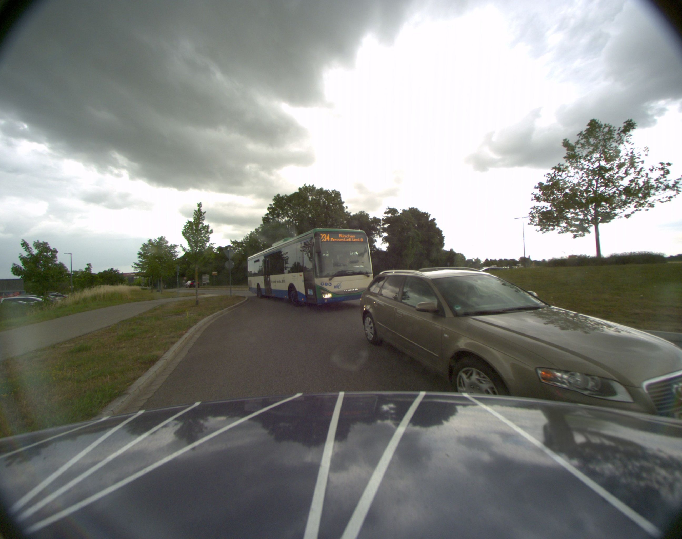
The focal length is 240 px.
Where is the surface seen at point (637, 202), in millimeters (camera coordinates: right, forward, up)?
(14215, 11518, 3349)

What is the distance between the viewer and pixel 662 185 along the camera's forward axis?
1056 cm

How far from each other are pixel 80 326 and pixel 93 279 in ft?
116

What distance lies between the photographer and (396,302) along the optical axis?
12.6 feet

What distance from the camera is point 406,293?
3.97 m

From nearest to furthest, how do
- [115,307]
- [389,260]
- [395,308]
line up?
[395,308] → [115,307] → [389,260]

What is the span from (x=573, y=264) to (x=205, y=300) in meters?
22.0

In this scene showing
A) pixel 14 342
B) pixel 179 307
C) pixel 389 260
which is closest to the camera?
pixel 14 342

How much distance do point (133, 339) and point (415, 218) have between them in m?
48.2

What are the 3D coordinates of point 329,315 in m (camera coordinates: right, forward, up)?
(-0.47, 8.49, -1.55)

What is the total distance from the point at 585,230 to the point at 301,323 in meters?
14.5

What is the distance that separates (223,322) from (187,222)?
6.60m

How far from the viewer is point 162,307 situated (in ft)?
44.5

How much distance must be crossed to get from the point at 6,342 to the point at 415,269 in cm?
4453

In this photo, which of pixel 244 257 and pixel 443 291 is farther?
pixel 244 257

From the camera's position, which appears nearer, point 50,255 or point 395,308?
point 395,308

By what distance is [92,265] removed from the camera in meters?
33.7

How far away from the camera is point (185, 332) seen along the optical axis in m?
6.83

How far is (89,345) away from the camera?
19.5 ft

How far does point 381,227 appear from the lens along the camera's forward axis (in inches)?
1701

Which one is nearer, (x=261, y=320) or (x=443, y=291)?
(x=443, y=291)

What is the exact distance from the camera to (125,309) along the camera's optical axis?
13547 mm

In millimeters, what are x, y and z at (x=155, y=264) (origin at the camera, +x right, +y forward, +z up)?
(-19149, 24603, 838)
